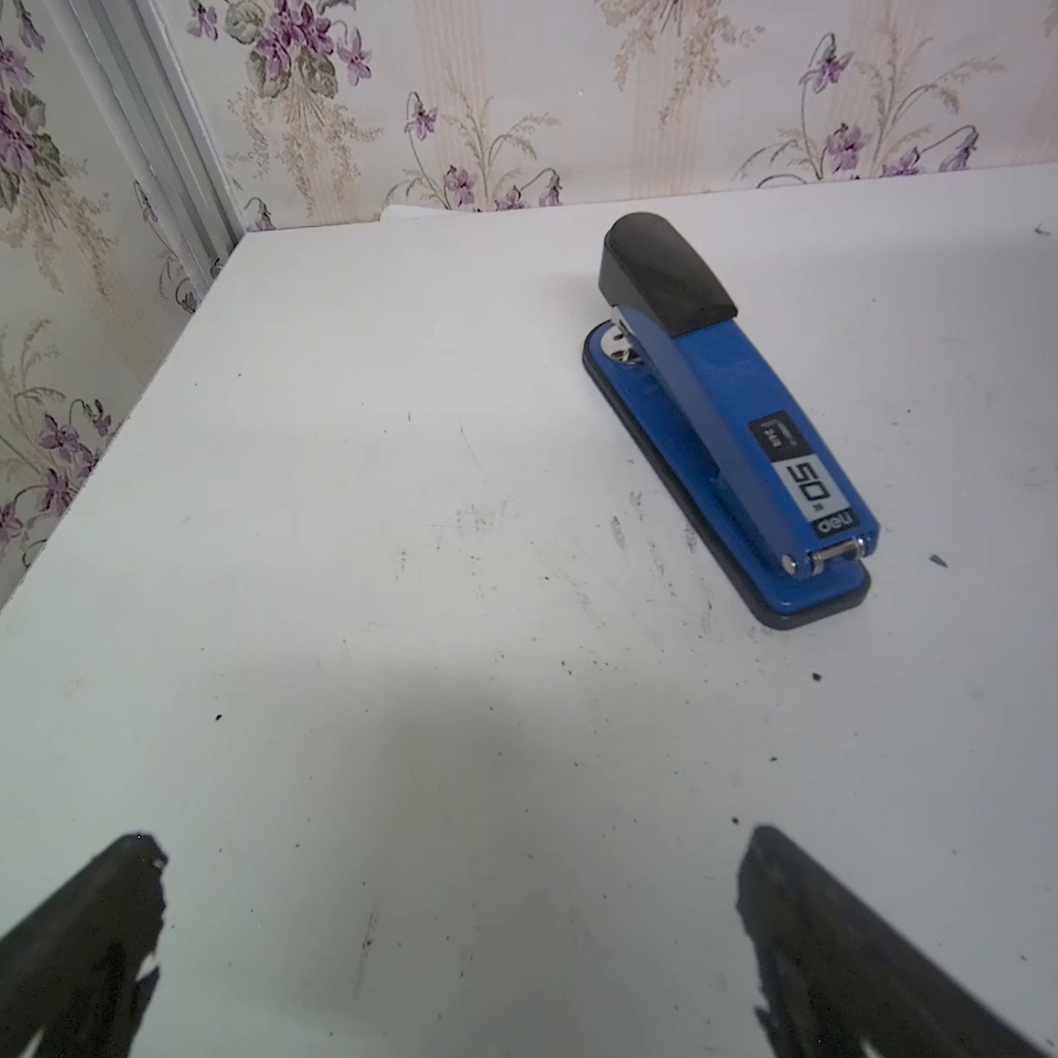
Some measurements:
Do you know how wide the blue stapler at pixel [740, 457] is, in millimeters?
approx. 53 mm
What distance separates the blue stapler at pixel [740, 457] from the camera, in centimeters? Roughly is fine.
approx. 18 cm
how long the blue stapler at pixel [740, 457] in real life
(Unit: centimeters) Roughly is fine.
approx. 15 cm
